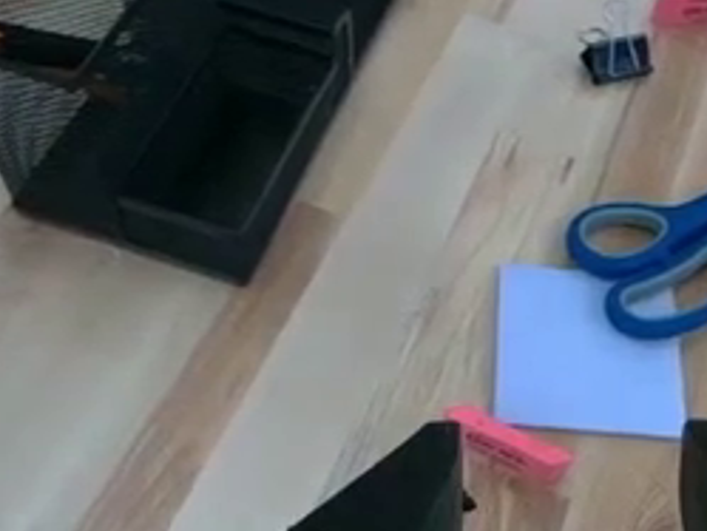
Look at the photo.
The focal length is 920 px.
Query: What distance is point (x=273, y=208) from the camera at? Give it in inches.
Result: 15.4
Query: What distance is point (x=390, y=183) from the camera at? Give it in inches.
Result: 16.6
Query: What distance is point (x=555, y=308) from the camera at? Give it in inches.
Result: 15.0
